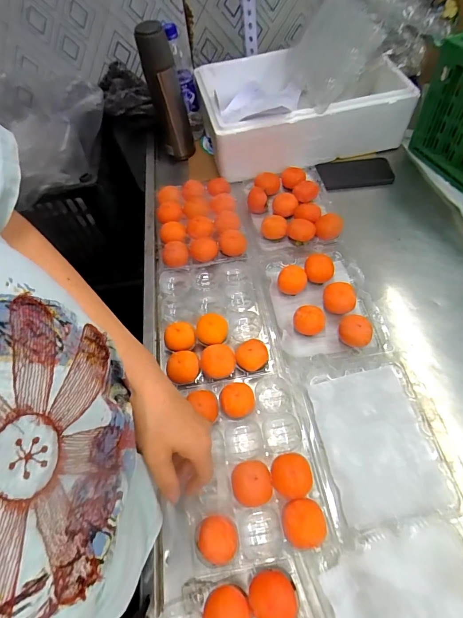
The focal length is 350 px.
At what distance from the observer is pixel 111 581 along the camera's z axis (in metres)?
0.277

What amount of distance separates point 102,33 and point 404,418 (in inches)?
41.32

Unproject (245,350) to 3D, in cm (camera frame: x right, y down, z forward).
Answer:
(2.1, 6.2, 52.0)

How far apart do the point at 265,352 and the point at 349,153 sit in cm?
48.8

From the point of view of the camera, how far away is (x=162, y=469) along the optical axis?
0.326 metres

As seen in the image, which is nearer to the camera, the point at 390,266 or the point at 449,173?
the point at 390,266

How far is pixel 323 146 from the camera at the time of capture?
710 mm

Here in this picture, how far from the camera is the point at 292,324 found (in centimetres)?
57.0

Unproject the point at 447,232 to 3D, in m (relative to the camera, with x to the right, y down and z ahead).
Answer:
(0.401, -0.141, 0.644)

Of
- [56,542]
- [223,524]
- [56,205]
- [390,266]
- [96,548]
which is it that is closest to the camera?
[56,542]

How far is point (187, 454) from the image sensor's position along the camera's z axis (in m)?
0.334

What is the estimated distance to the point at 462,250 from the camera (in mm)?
624

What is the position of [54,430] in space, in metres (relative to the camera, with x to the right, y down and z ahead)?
(-0.089, 0.061, 0.175)

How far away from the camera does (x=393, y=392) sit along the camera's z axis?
1.666 ft

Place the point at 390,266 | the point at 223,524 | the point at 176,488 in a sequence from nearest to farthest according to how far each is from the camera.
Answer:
the point at 176,488, the point at 223,524, the point at 390,266

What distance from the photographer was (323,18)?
26.17 inches

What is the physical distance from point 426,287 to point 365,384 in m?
0.210

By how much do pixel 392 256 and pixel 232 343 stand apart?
1.089ft

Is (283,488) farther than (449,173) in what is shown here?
No

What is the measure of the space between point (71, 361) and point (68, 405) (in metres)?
0.023

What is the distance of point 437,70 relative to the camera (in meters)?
0.603

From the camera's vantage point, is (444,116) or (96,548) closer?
(96,548)

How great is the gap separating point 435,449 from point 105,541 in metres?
0.443
